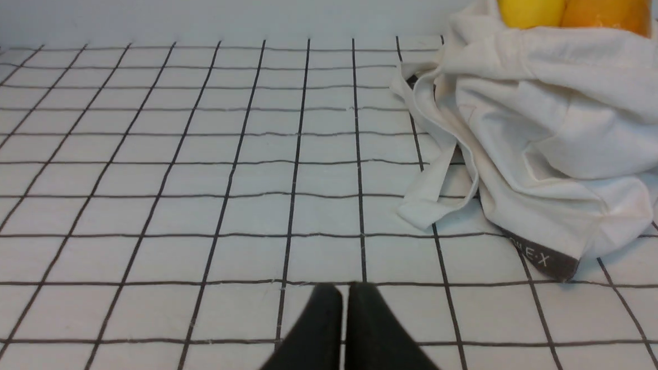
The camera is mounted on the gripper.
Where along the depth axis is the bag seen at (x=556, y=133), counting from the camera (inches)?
Looks like 11.4 inches.

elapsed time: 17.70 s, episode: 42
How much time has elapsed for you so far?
17.70 s

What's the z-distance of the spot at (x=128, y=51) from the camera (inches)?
It's roughly 20.2 inches from the lens.

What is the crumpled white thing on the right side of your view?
A white fabric item, apparently a bag

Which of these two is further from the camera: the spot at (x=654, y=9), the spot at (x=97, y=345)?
The spot at (x=654, y=9), by depth.

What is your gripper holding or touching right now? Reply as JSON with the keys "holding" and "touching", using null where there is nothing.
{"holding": null, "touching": null}

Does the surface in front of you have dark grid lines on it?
Yes, the white surface is marked with a grid of dark lines.

